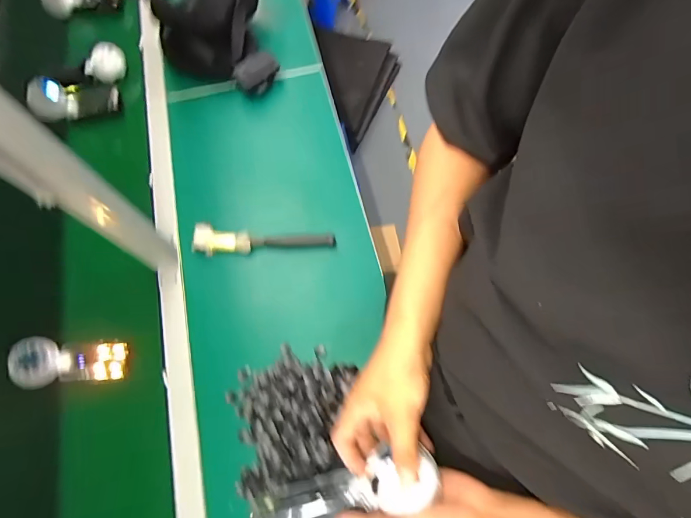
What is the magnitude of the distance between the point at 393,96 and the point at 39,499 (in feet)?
5.587

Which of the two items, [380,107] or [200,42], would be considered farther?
[380,107]

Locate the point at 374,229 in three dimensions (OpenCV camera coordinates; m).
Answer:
(0.095, -0.094, 1.244)

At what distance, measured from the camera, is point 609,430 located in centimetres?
19.3

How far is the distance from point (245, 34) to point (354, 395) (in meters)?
0.846

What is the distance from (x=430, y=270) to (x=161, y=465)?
2.596ft

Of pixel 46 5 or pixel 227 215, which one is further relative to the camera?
pixel 46 5

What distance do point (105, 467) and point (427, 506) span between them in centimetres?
76.1

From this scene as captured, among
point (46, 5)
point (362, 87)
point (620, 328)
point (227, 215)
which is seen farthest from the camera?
point (362, 87)

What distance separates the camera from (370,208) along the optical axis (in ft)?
4.781

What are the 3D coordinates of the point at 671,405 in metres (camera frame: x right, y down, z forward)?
(0.152, 0.068, 0.172)

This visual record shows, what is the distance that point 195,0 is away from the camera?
0.773 metres

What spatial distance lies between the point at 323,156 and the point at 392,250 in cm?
52.0

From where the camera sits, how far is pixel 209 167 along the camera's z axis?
83.8 cm

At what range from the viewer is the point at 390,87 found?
1684 mm

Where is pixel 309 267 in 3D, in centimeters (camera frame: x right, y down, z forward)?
(-6.4, 1.6, 69.3)

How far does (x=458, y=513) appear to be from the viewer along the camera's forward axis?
0.310 metres

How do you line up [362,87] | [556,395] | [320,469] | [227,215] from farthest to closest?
1. [362,87]
2. [227,215]
3. [320,469]
4. [556,395]

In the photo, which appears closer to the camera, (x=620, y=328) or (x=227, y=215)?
(x=620, y=328)

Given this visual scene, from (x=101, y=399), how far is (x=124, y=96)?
2.172ft

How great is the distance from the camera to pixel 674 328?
0.162 m

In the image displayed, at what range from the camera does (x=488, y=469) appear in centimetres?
33.8

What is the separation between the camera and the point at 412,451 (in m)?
0.313
